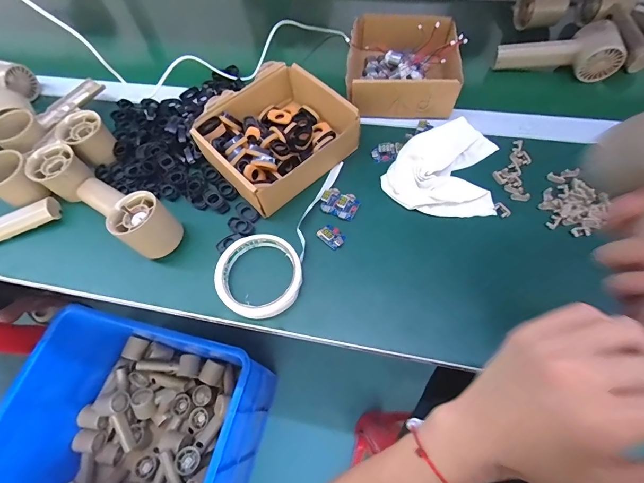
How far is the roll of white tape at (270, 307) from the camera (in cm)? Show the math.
Edge pixels: (213, 276), (302, 276)
Actual size ≈ 9.7 cm
Apparent size = 302 − 213 = 89 px
Focal length ≈ 330 px
Distance from the camera = focal length × actual size ÷ apparent size = 330 × 9.7 ÷ 89 = 36.0 cm
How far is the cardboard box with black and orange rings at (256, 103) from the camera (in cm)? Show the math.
Edge pixels: (224, 177), (335, 91)
Actual size ≈ 18.3 cm
Apparent size = √((335 − 224)² + (177 − 91)²) = 140 px
Distance from the camera = focal length × actual size ÷ apparent size = 330 × 18.3 ÷ 140 = 43.1 cm
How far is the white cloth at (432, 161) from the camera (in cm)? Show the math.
Edge pixels: (383, 191), (490, 191)
Actual size ≈ 13.6 cm
Apparent size = 490 − 383 = 107 px
Distance from the camera = focal length × actual size ÷ apparent size = 330 × 13.6 ÷ 107 = 41.9 cm
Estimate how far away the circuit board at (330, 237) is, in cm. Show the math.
Edge pixels: (320, 228), (341, 246)
Actual size ≈ 3.2 cm
Apparent size = √((341 − 320)² + (246 − 228)²) = 28 px
Distance from the camera = focal length × actual size ÷ apparent size = 330 × 3.2 ÷ 28 = 37.7 cm
